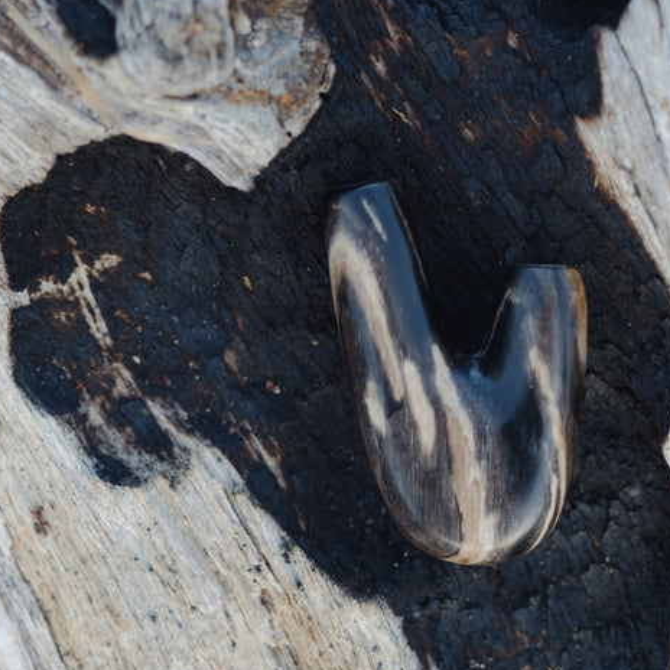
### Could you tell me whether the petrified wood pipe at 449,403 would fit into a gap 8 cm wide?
Yes

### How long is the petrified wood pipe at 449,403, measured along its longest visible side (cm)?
6.9

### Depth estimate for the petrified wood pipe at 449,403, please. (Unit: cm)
19.3

